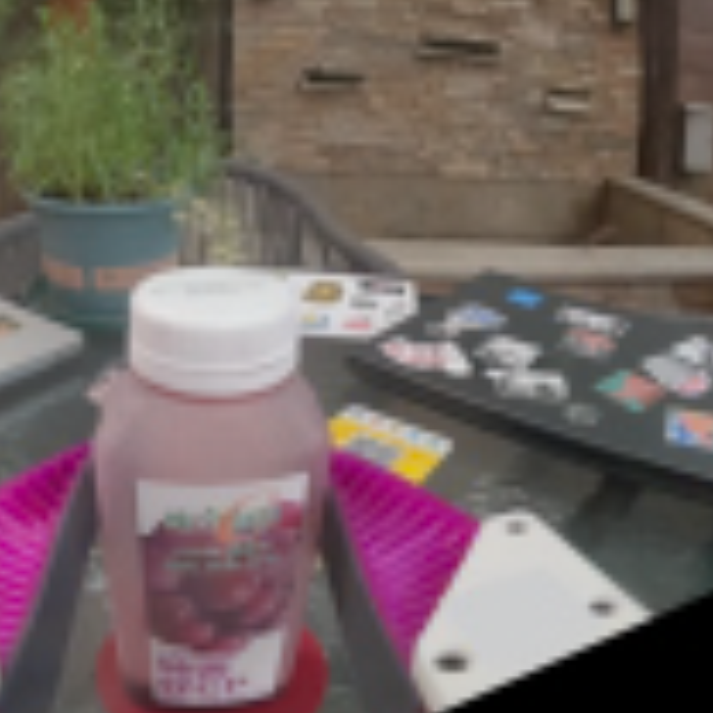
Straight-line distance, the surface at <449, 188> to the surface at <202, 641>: 3.299 metres.
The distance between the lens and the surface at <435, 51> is 2.880 metres.
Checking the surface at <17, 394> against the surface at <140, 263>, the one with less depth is the surface at <17, 394>.
